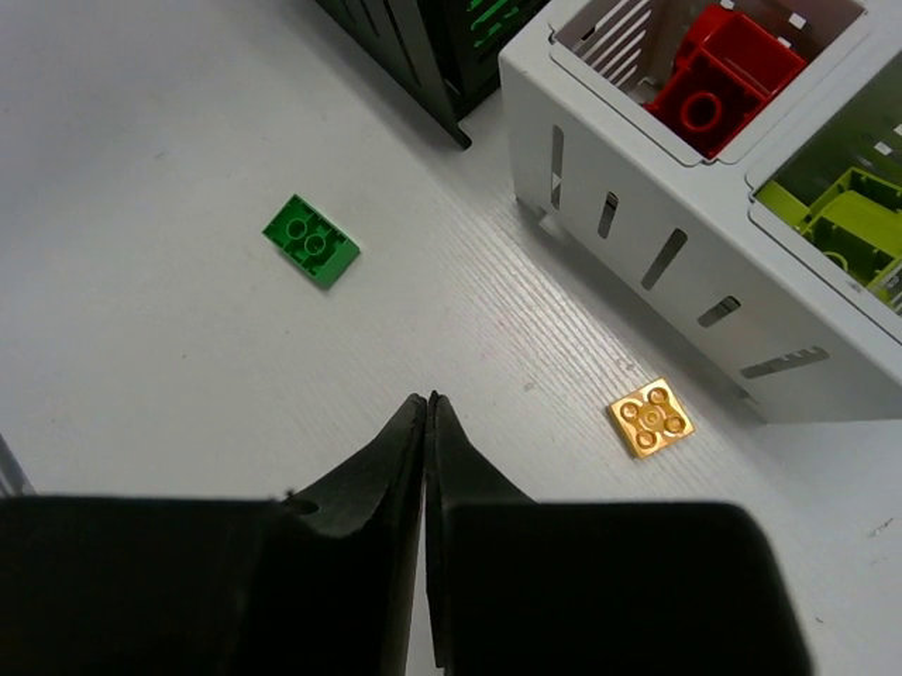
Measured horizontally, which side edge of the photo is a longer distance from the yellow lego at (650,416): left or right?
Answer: left
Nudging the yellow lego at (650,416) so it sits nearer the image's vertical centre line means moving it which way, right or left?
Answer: left
